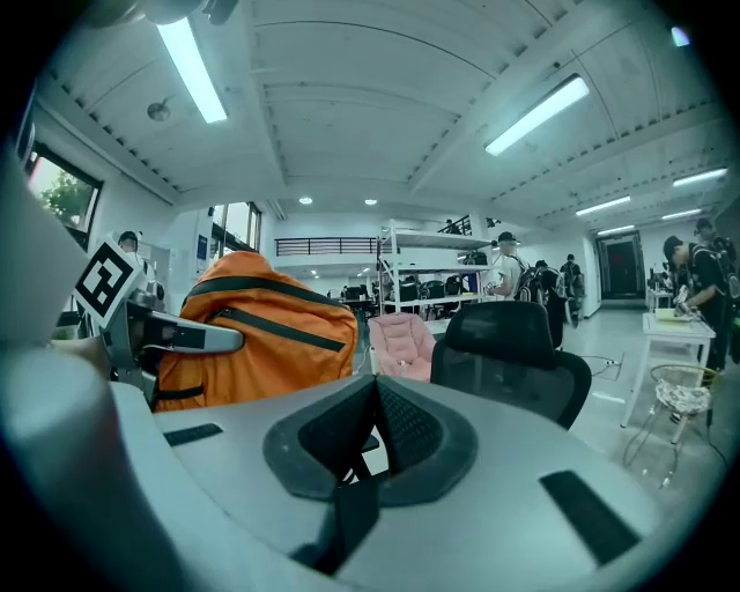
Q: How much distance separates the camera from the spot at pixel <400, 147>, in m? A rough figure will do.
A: about 1.8 m
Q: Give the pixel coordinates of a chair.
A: <509, 353>
